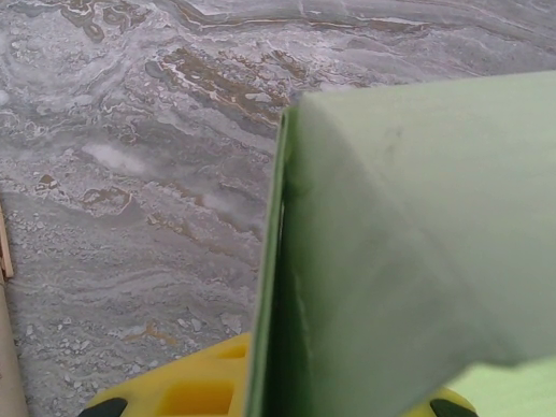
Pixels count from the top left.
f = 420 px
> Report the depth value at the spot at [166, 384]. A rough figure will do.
7 cm.
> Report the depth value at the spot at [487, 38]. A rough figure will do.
37 cm.
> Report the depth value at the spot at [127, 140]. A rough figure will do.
22 cm.
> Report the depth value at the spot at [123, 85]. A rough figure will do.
24 cm.
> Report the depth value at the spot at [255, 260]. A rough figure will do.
21 cm.
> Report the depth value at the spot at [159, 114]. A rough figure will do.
24 cm.
